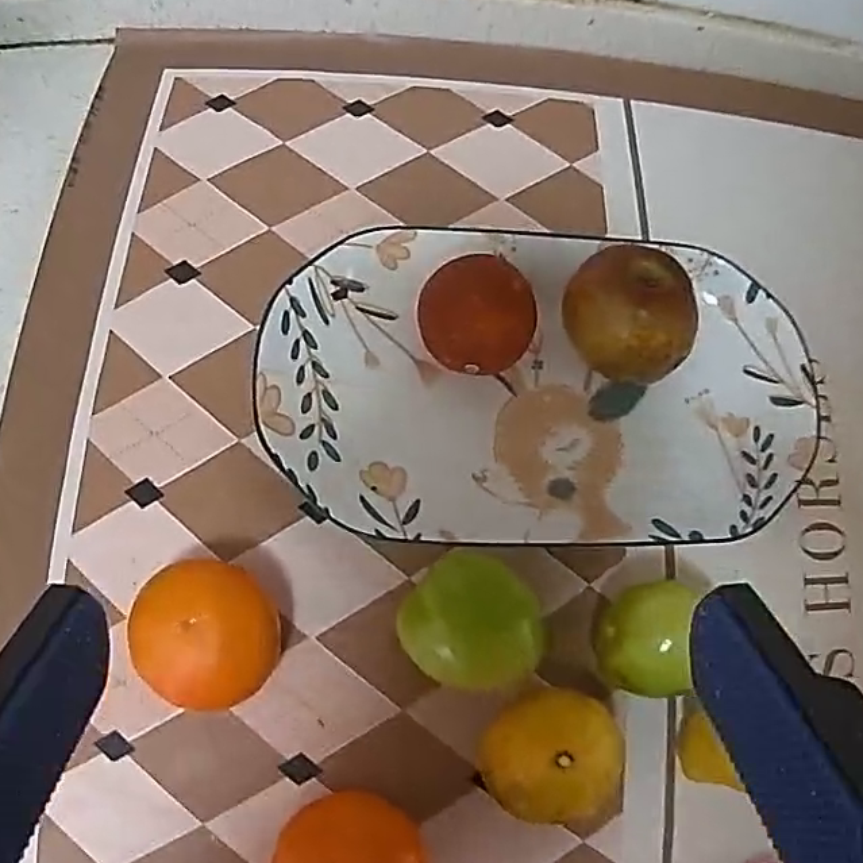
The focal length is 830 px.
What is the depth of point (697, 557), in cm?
37.1
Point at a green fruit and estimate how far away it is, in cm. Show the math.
Location: (467, 624)
Endpoints: (430, 676), (518, 578)
Size in the image = sqrt((518 - 430)^2 + (676 - 578)^2) = 132 px
True size ≈ 5.3 cm
Distance from the camera = focal length * true size / size in the image = 830 * 5.3 / 132 = 33.3 cm
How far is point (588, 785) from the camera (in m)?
0.282
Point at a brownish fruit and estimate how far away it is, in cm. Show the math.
Location: (632, 301)
Endpoints: (591, 257), (674, 368)
Size in the image = sqrt((674 - 591)^2 + (368 - 257)^2) = 139 px
True size ≈ 6.3 cm
Distance from the camera = focal length * true size / size in the image = 830 * 6.3 / 139 = 37.6 cm
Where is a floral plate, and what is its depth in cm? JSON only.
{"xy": [385, 442], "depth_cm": 38.2}
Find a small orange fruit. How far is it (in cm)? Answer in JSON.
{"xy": [204, 636], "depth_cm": 30.3}
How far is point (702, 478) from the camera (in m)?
0.378
